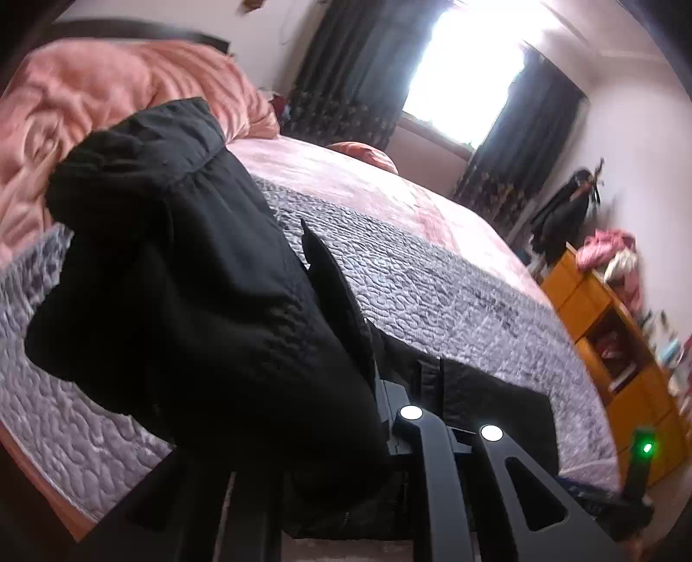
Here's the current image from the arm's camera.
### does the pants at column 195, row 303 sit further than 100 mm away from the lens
Nope

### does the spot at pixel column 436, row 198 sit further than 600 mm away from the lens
Yep

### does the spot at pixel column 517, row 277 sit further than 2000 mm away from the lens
Nope

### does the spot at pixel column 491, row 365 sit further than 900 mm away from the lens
Nope

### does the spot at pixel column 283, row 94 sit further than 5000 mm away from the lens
Nope

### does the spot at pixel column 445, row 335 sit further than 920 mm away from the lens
Nope

